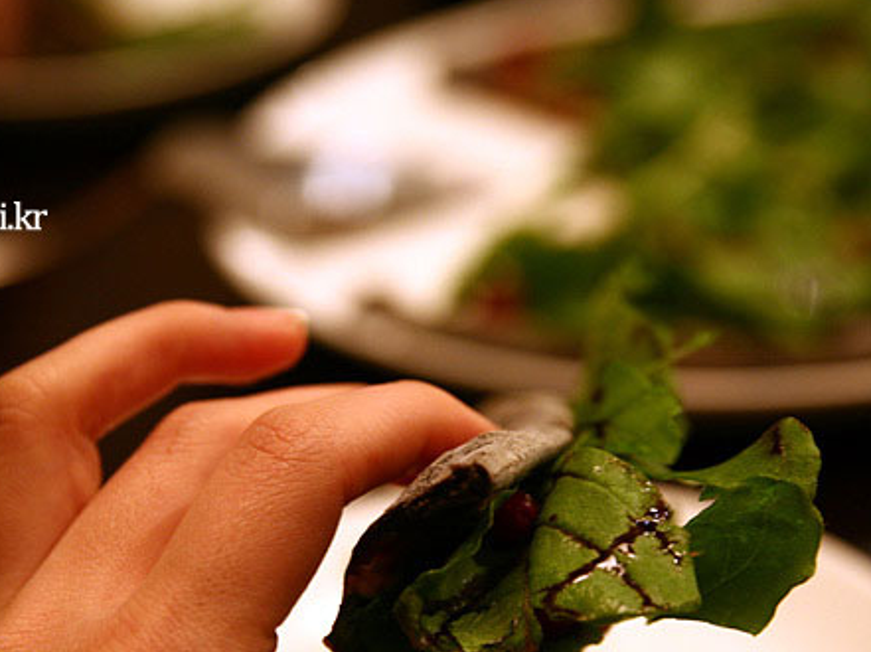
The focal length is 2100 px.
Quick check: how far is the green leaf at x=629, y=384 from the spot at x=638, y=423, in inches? Looks like 0.3 inches.
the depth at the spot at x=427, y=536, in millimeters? 372 millimeters, roughly.
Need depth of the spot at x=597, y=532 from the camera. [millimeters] Around 361 millimeters.
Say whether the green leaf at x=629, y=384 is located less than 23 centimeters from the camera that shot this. no
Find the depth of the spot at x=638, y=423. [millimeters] The spot at x=638, y=423 sits about 402 millimeters away.
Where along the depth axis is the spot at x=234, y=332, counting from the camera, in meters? 0.422 meters, roughly.
